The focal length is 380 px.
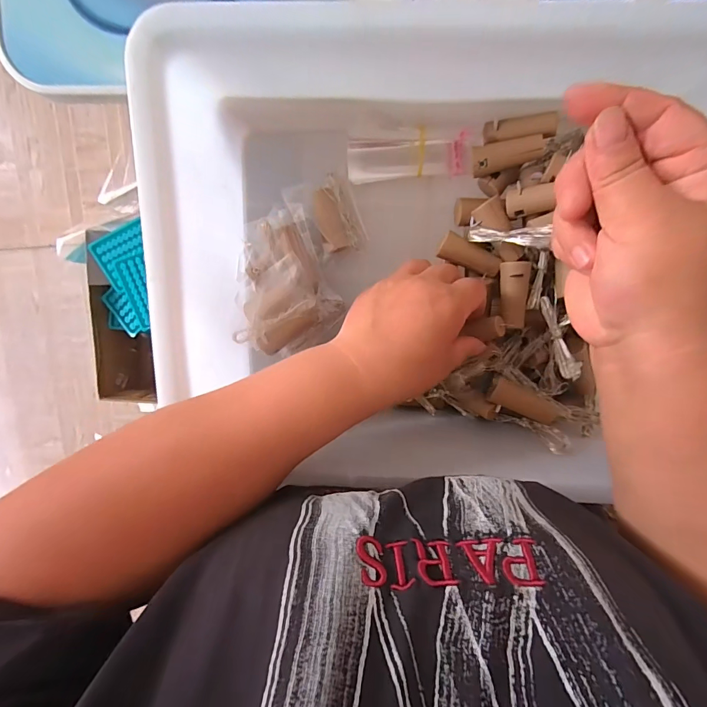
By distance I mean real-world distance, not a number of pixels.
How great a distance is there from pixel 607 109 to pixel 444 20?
0.165 meters

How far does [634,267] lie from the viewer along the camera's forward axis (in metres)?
0.170

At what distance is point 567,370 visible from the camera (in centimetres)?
28.0

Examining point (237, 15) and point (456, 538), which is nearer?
point (456, 538)

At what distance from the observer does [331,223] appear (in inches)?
12.60

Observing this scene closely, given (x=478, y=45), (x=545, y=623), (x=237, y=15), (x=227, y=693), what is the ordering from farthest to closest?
1. (x=478, y=45)
2. (x=237, y=15)
3. (x=545, y=623)
4. (x=227, y=693)

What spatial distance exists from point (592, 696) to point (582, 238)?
0.192 meters

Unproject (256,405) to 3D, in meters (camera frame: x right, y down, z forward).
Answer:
(-0.054, 0.029, 0.215)

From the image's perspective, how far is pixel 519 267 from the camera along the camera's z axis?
282mm

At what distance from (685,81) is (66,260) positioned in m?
0.880

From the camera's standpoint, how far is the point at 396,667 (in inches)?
5.59

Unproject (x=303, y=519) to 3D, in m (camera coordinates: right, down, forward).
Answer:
(-0.025, 0.084, 0.192)

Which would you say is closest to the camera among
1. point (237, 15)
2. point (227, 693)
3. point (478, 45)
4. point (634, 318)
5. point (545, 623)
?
point (227, 693)

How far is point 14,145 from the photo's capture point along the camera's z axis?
81.0cm

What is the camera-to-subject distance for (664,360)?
176 mm

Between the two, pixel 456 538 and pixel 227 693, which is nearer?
pixel 227 693

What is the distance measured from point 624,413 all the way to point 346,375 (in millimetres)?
151

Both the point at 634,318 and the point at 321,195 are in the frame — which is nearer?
the point at 634,318

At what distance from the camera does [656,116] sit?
0.163m

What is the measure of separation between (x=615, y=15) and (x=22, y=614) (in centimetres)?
45.4

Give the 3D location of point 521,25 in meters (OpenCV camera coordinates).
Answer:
(0.114, -0.222, 0.260)

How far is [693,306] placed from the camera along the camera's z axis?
6.42 inches

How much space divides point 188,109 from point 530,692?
34.5 cm
